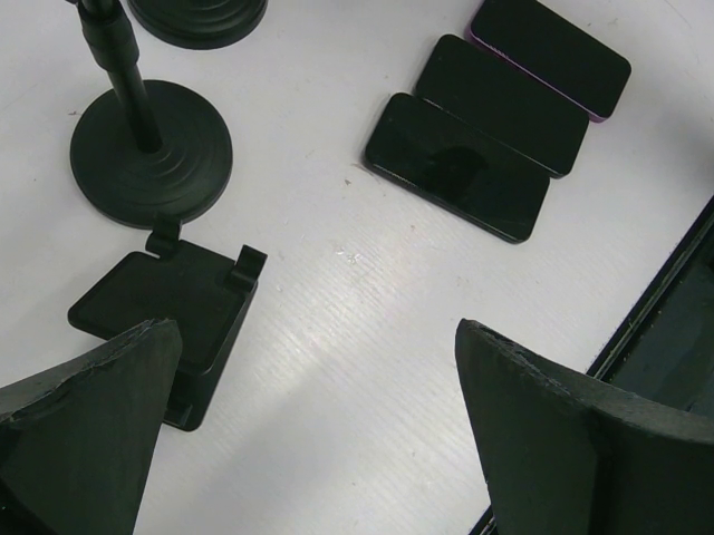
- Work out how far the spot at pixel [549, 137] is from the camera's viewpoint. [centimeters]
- 41.4cm
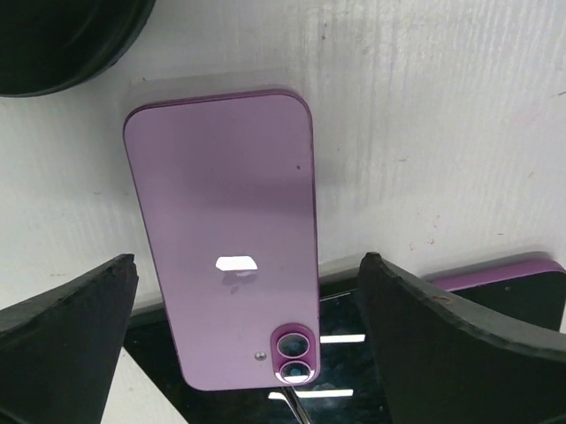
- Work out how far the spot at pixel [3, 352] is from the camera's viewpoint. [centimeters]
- 6.2cm
